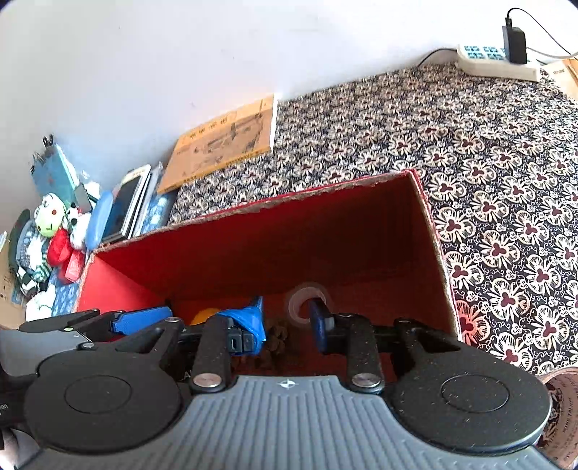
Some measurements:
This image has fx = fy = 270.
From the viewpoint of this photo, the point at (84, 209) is 0.544 m away.
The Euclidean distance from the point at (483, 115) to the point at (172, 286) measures 0.465 m.
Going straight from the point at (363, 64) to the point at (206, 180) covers 0.372 m.
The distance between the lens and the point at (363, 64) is 0.432 m.
